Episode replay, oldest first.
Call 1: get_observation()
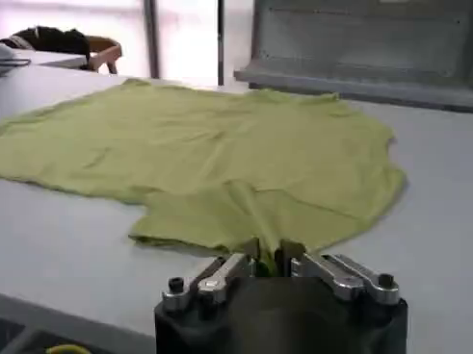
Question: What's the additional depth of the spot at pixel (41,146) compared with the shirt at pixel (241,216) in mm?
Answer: 137 millimetres.

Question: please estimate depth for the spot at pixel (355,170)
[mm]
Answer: 348 millimetres.

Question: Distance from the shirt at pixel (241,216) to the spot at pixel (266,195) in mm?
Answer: 44 millimetres.

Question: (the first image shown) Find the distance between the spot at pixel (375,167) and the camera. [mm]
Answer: 356 millimetres.

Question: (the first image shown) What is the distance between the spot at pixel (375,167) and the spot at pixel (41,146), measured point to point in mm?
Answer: 393 millimetres.

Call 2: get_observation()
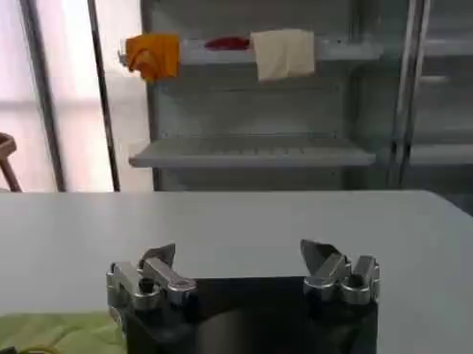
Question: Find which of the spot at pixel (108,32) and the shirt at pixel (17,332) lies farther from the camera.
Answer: The spot at pixel (108,32).

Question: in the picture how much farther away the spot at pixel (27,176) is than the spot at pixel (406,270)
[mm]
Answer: 1582 millimetres.

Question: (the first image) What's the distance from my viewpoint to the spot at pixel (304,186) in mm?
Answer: 311 millimetres.

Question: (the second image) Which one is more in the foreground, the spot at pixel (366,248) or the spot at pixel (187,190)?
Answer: The spot at pixel (366,248).

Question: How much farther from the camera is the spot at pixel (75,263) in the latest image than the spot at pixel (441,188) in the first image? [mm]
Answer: 81 millimetres.

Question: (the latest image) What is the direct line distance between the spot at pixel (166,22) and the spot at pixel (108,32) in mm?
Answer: 397 millimetres.

